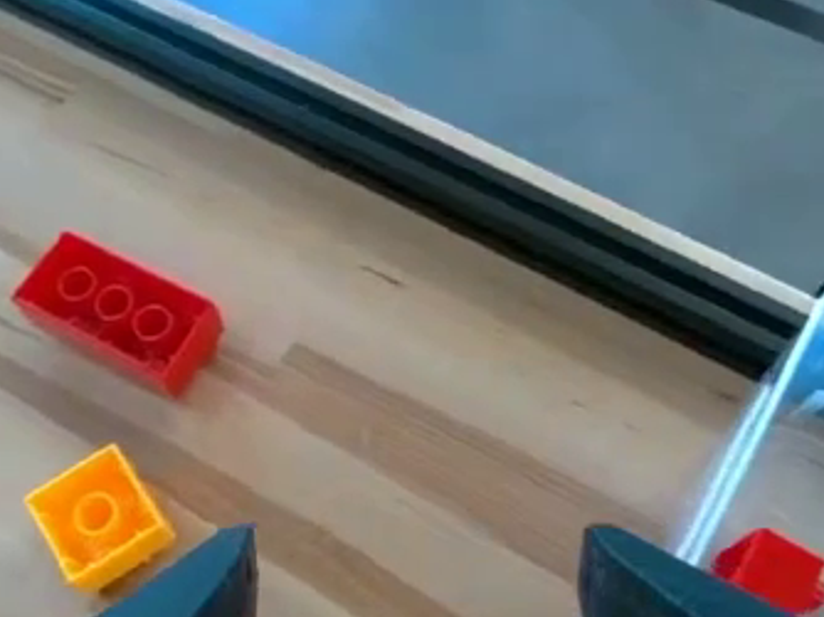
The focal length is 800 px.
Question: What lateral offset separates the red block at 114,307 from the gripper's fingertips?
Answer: 93 mm to the left.

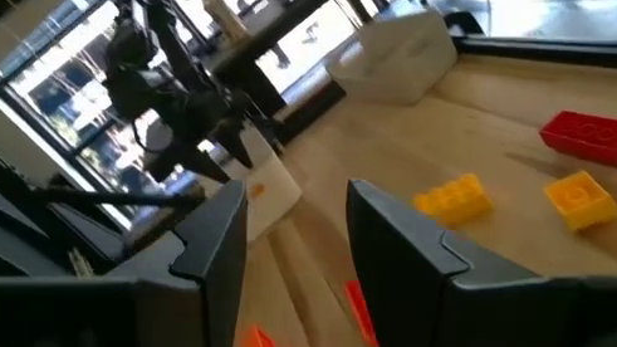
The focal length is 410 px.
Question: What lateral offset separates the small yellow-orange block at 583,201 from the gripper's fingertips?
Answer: 223 mm to the right.

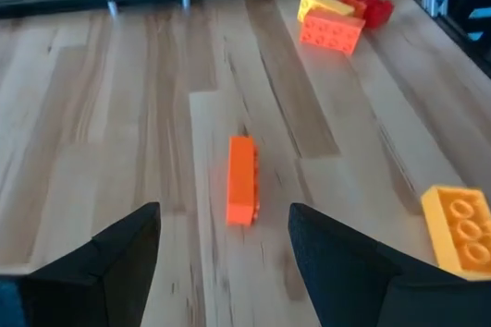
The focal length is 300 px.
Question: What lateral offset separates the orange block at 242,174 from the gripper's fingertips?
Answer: 19 mm to the right.

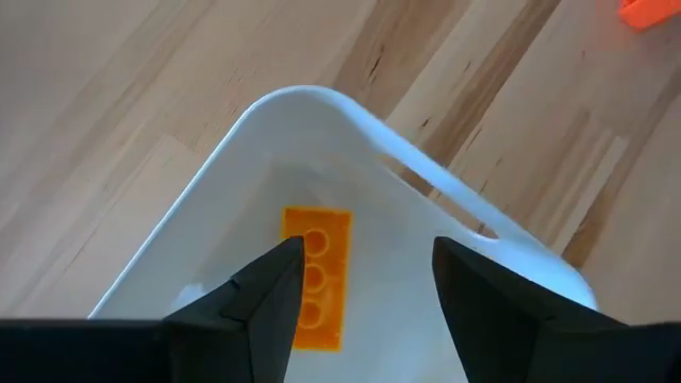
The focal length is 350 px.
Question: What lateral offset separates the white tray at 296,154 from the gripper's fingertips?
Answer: 36 mm to the left.

